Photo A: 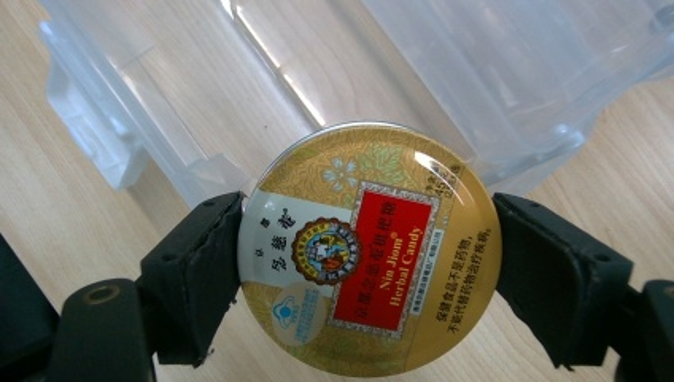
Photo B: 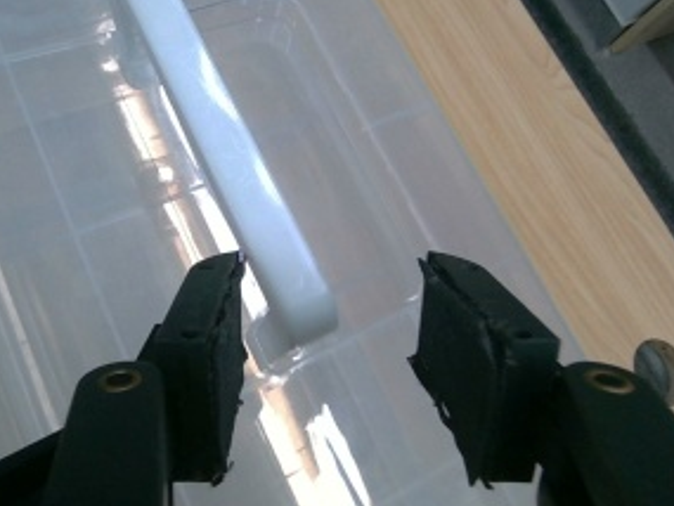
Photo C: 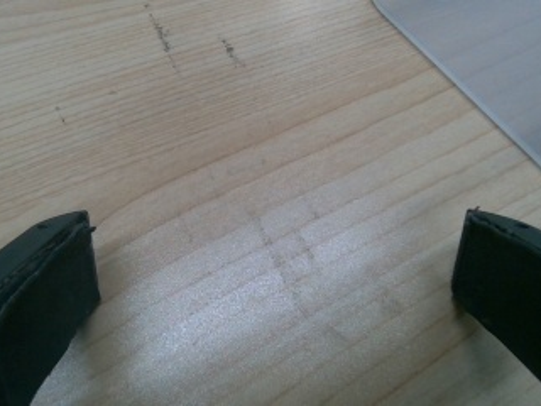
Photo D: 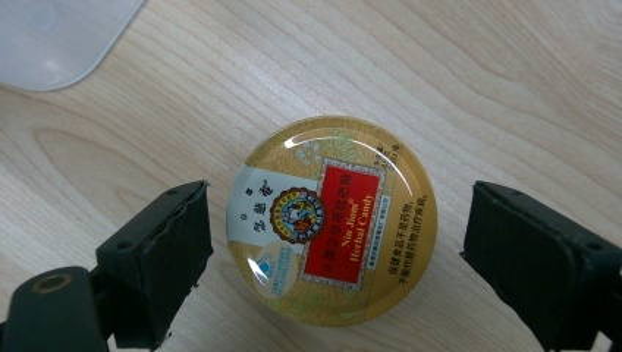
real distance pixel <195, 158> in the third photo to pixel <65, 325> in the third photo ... 6.0 cm
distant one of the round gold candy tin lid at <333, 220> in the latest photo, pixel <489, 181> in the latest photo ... pixel <489, 181> in the latest photo
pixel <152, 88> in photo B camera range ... 35.3 cm
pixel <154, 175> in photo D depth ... 12.4 cm
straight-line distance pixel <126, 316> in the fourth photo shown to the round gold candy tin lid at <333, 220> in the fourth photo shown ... 6.1 cm
